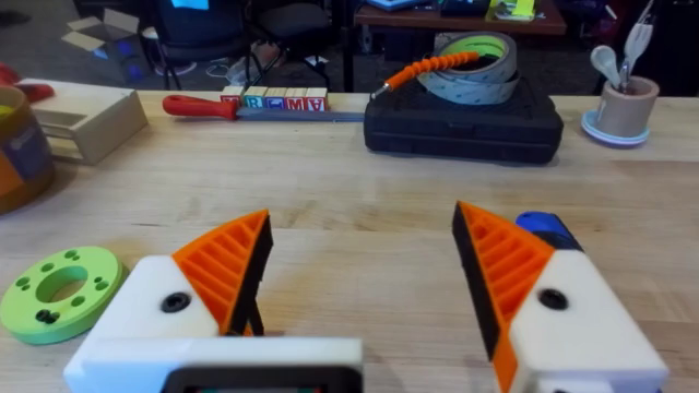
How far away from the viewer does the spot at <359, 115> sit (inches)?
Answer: roughly 22.8 inches
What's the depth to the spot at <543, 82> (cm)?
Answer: roughly 252.5 centimeters
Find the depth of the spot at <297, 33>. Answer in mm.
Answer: roughly 2339 millimeters
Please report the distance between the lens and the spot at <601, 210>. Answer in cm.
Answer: roughly 42.3 centimeters
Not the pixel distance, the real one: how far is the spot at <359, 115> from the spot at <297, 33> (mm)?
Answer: roughly 1968 millimeters
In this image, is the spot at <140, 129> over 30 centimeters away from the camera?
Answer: yes
